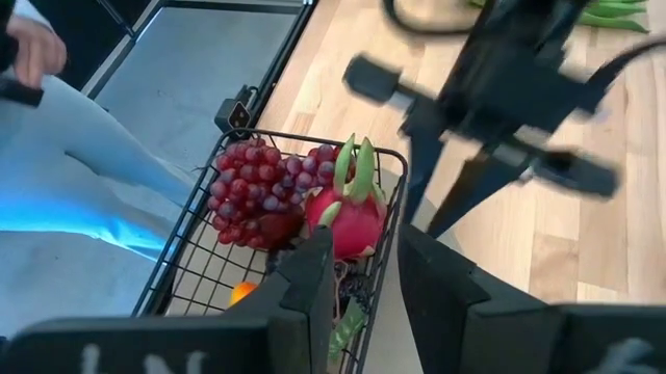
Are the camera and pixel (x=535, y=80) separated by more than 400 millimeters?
nope
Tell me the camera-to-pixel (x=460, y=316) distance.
63 millimeters
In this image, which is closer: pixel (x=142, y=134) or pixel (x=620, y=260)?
pixel (x=620, y=260)
